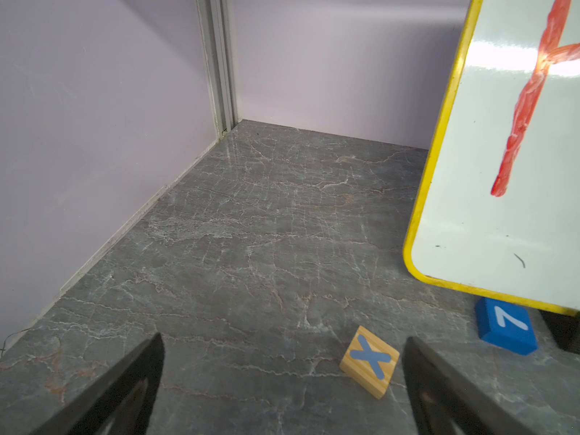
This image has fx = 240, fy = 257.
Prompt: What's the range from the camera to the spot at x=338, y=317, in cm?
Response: approx. 20 centimeters

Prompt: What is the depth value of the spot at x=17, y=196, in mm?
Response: approx. 196 millimeters

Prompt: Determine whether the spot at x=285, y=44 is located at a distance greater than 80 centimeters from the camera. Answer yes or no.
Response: no

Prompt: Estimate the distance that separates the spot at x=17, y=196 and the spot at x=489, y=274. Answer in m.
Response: approx. 0.40 meters

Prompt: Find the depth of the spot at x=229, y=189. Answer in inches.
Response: approx. 12 inches

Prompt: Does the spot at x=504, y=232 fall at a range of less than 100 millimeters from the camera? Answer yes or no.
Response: no

